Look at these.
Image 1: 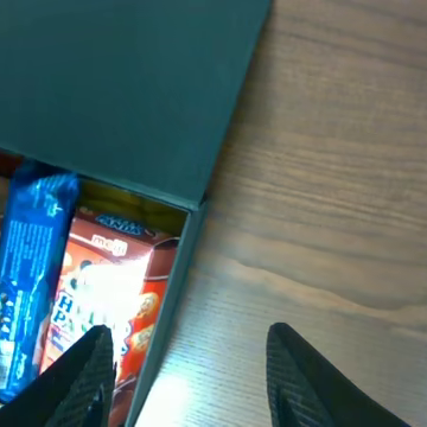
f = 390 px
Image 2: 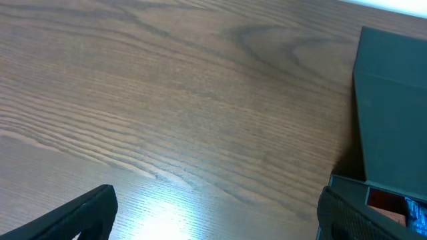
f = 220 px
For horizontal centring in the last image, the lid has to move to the left.
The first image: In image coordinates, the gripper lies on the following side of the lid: right.
